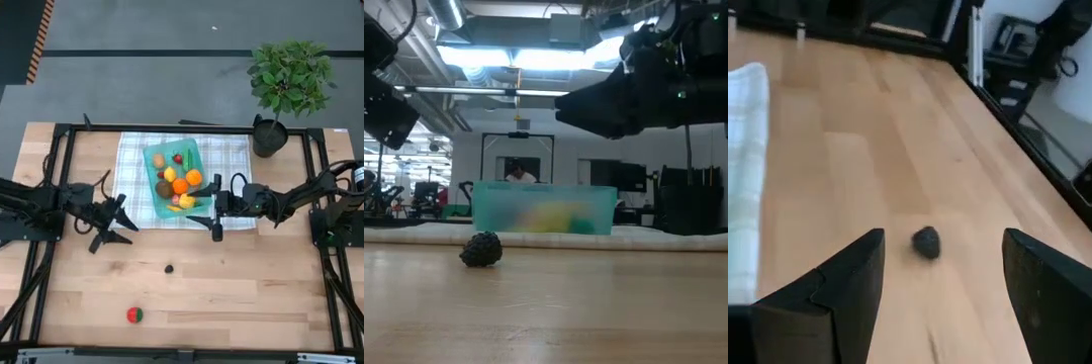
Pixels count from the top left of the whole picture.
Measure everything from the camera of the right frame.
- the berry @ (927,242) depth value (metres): 0.268
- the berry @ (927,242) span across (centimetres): 2.4
